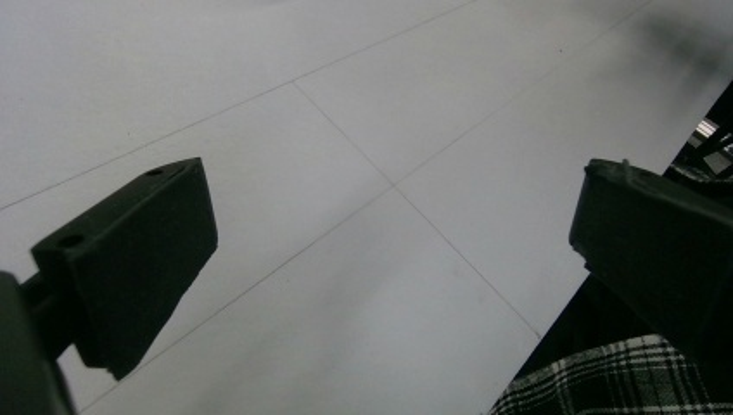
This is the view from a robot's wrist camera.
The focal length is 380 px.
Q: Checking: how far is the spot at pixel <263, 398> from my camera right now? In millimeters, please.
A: The camera is 147 millimeters from the spot at pixel <263, 398>.
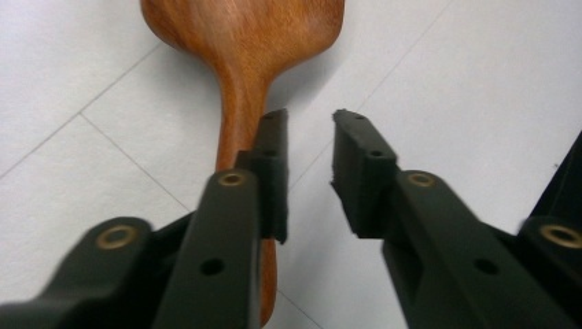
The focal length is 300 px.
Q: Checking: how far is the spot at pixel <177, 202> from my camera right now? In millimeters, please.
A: The camera is 132 millimeters from the spot at pixel <177, 202>.
